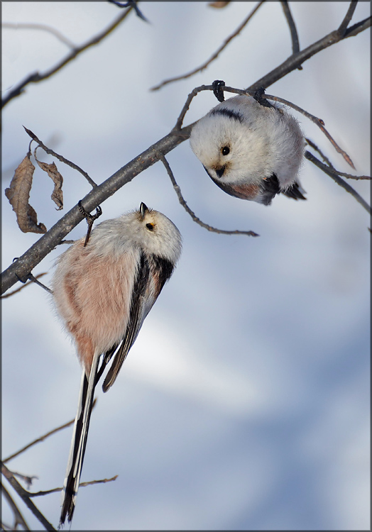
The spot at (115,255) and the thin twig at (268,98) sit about 4.4in from each other.
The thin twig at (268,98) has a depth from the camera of 10.9in.
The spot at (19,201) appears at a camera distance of 12.3in.
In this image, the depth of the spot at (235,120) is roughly 12.9in.
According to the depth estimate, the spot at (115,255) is 13.6in from the camera.
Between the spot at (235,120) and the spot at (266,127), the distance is 0.7in.
